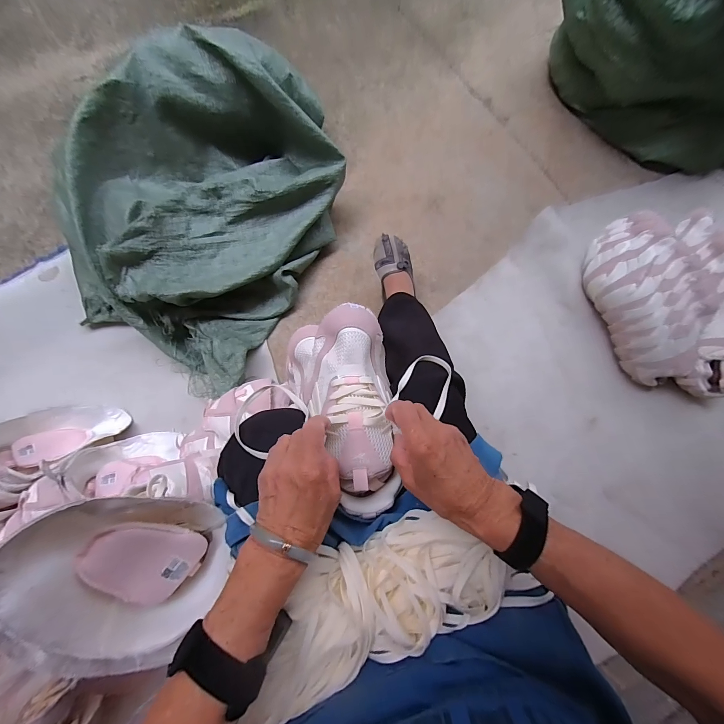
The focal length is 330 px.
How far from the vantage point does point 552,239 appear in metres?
0.800

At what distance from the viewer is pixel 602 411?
77.9 centimetres

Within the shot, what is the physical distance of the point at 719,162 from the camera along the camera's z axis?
97.3cm

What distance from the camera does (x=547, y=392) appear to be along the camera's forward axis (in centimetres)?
78.5

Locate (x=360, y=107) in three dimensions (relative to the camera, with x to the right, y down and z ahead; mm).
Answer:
(-5, -814, 1046)

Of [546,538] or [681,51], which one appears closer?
[546,538]

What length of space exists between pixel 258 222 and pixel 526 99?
975 mm

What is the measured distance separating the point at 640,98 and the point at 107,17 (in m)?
1.828

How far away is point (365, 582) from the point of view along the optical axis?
0.327m

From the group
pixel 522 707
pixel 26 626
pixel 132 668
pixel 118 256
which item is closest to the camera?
pixel 522 707

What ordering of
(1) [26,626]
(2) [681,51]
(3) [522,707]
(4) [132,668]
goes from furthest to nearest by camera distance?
(2) [681,51] > (4) [132,668] > (1) [26,626] > (3) [522,707]

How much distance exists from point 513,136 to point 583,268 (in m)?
0.491

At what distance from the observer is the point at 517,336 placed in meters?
0.819

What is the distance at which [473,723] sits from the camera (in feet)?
0.762

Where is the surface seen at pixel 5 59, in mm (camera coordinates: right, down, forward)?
(-1293, -1097, 1184)

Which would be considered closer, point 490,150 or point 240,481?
point 240,481

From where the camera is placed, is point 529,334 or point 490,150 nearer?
point 529,334

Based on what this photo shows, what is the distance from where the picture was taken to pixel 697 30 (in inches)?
28.41

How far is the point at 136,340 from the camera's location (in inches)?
31.72

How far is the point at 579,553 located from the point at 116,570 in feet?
1.456

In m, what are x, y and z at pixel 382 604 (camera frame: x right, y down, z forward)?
(0.020, 0.231, 0.311)

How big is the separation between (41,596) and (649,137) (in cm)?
157.5

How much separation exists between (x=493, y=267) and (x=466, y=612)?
78.2cm
